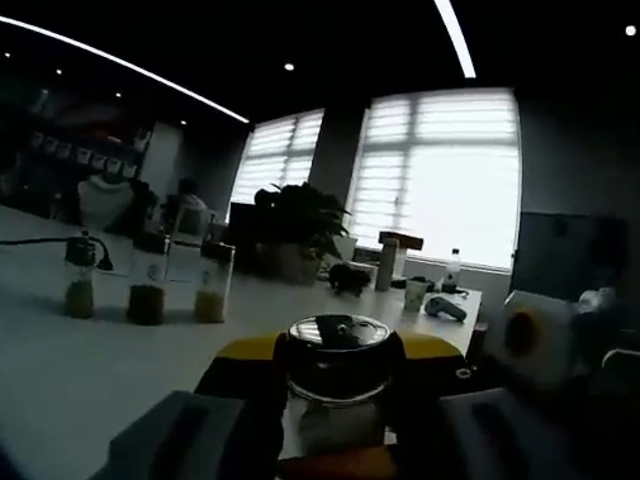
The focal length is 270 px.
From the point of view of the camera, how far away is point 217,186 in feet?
15.009

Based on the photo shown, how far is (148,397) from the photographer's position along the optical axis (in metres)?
0.159

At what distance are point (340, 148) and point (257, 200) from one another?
7.124ft

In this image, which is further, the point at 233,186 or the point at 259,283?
the point at 233,186

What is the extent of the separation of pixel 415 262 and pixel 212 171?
13.846ft

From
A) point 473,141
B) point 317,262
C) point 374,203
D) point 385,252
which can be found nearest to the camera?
point 317,262

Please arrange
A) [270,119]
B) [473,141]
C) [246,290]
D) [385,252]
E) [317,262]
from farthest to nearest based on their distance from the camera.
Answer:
[270,119]
[473,141]
[385,252]
[317,262]
[246,290]

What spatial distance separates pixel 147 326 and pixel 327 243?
2.678 ft

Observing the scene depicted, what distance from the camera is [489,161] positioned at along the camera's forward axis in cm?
192.1

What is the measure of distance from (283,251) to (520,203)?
74.13 inches

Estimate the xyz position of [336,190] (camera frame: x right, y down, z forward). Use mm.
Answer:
(180, -543, 2899)

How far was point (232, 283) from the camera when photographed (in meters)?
0.704

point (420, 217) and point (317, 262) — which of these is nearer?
point (317, 262)

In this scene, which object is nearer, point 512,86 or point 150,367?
point 150,367

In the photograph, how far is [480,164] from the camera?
1975mm

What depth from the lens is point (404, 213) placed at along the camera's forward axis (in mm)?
2403

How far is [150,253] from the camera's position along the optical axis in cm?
28.8

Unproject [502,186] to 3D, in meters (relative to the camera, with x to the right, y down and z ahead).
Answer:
(1.527, -0.420, 1.824)

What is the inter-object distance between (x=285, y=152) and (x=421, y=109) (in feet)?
6.508

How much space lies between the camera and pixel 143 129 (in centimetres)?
390.9

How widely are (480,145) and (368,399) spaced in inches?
99.94

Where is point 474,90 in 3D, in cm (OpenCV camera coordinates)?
(154.7, -148.8, 204.1)

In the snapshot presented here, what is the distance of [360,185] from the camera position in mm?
2765
